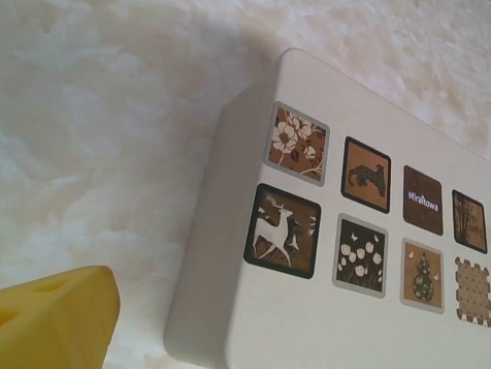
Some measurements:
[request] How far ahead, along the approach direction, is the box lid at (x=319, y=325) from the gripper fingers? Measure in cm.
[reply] About 6.7 cm
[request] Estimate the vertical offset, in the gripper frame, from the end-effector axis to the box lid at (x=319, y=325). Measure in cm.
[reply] Down: 9.2 cm
